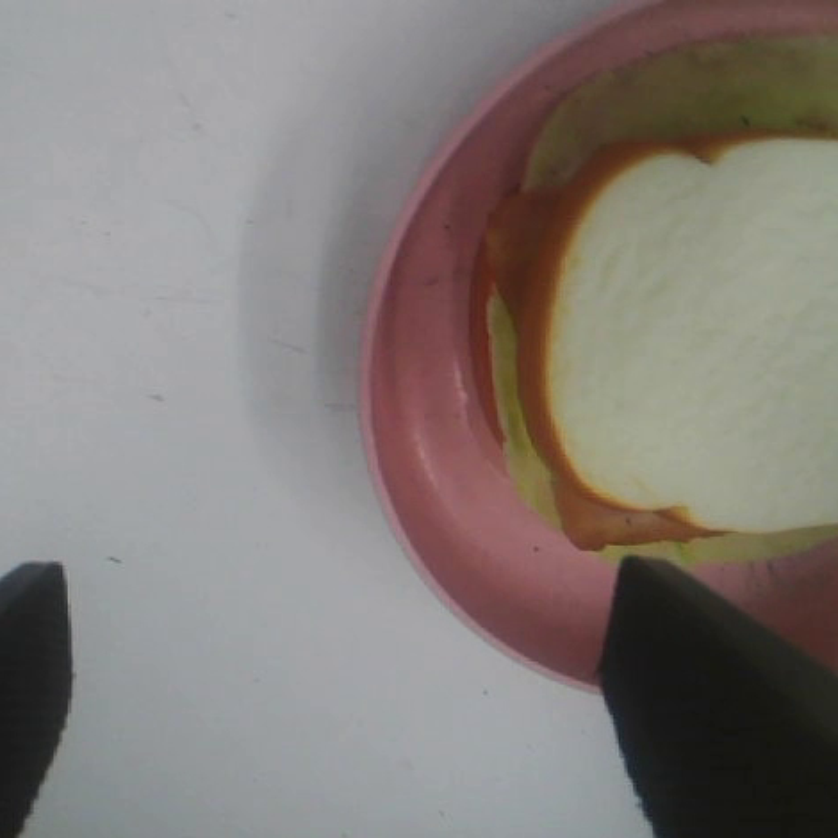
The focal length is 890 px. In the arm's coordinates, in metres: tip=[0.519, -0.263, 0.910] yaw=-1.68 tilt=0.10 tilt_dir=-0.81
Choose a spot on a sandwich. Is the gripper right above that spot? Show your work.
Sandwich: at (714, 328)
Spot straight below the gripper: (294, 350)
Offset right in the picture ≈ 0.103 m
Offset up in the picture ≈ 0.017 m
Picture right, in the arm's axes = (cos(yaw), sin(yaw)) = (cos(-1.68), sin(-1.68)) = (-0.109, -0.994)
Picture up, in the arm's axes = (-sin(yaw), cos(yaw)) = (0.994, -0.109)
Move = offset right · picture right + offset up · picture up = 0.103 · (-0.109, -0.994) + 0.017 · (0.994, -0.109) = (0.006, -0.104) m
Goal = tip + move = (0.519, -0.263) + (0.006, -0.104) = (0.525, -0.367) m
Distance to move = √(0.006² + (-0.104)²) = 0.104 m
Lined up (within 0.02 m)? 0.104 ≥ 0.02, so no
